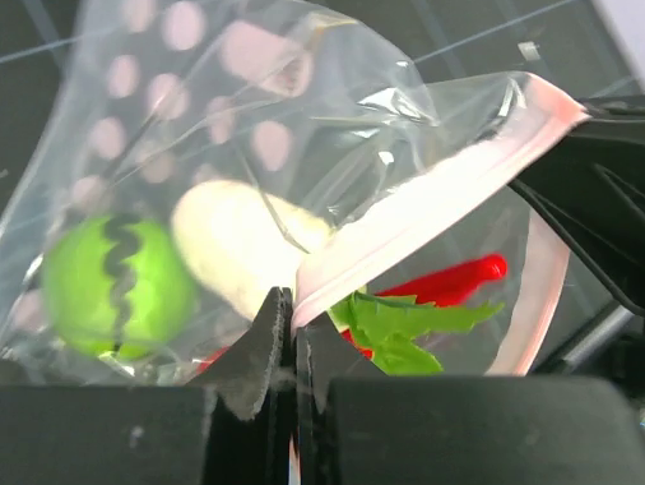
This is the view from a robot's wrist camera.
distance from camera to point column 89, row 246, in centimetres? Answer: In camera coordinates, point column 89, row 246 has a depth of 31.1 cm.
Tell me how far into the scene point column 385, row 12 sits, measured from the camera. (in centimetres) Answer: Point column 385, row 12 appears at a camera distance of 45.3 cm.
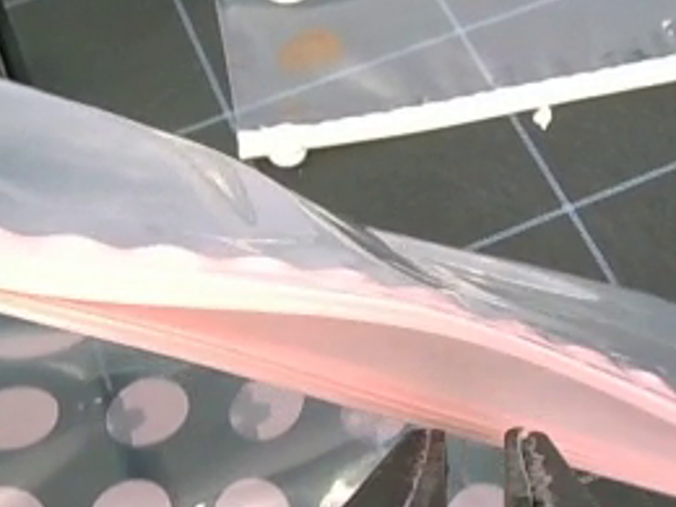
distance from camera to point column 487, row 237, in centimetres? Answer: In camera coordinates, point column 487, row 237 has a depth of 40.1 cm.
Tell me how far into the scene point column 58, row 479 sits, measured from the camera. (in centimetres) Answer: Point column 58, row 479 appears at a camera distance of 37.1 cm.
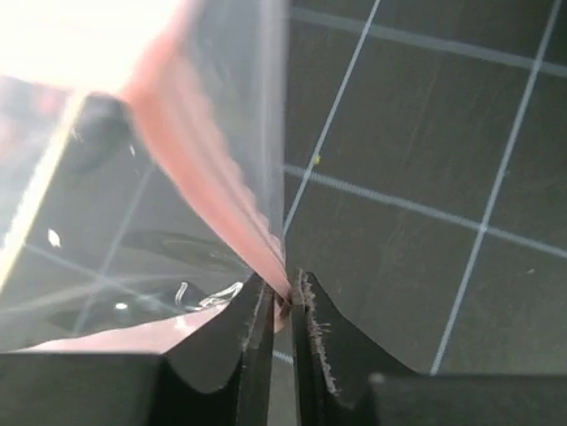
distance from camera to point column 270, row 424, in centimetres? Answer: In camera coordinates, point column 270, row 424 has a depth of 28.2 cm.
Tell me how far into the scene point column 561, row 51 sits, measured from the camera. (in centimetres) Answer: Point column 561, row 51 appears at a camera distance of 30.4 cm.
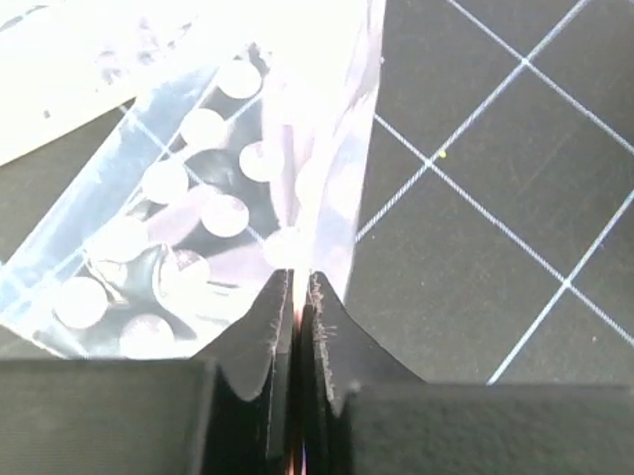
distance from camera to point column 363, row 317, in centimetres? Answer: In camera coordinates, point column 363, row 317 has a depth of 30.1 cm.
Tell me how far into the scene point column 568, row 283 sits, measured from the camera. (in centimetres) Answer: Point column 568, row 283 appears at a camera distance of 32.3 cm.
